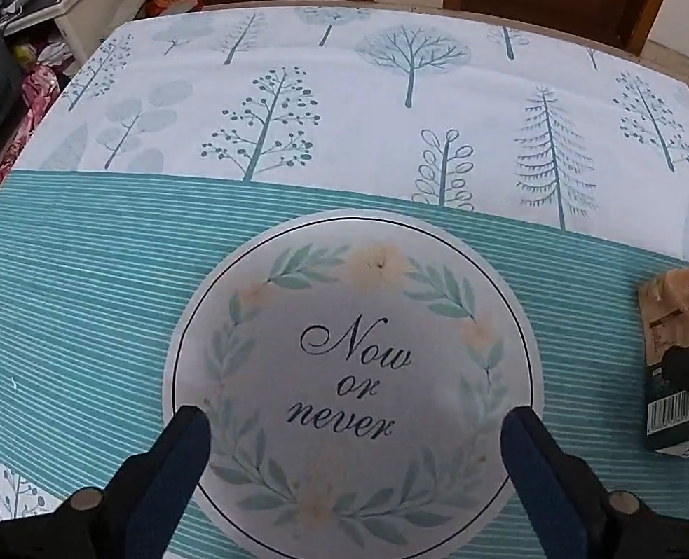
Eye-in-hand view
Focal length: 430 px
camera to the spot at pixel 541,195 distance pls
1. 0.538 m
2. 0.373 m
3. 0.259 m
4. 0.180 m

3

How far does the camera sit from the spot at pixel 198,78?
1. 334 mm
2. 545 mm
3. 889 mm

1

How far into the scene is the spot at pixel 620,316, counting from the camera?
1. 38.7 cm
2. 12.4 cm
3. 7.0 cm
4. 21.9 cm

4

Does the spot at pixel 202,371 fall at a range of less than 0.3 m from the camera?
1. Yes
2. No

1

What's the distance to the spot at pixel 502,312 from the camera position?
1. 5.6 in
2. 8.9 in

2

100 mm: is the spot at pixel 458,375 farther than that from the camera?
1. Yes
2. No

1

